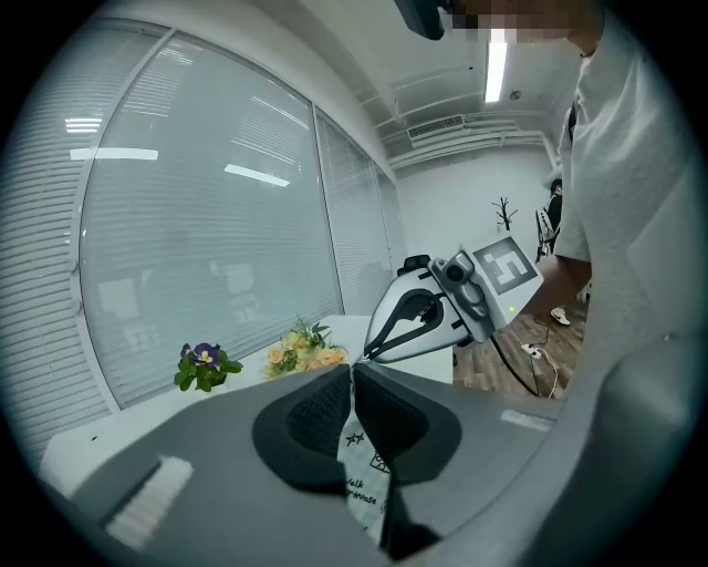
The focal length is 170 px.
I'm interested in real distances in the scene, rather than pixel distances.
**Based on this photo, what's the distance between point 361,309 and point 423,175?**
roughly 2.81m

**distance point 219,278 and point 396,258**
2.01m

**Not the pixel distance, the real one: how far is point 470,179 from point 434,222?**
roughly 1.01m

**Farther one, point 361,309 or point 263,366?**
Point 361,309 is the farther one.

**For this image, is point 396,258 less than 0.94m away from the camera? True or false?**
false

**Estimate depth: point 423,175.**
Approximately 2.59m.

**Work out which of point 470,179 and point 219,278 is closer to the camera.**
The closer one is point 219,278.

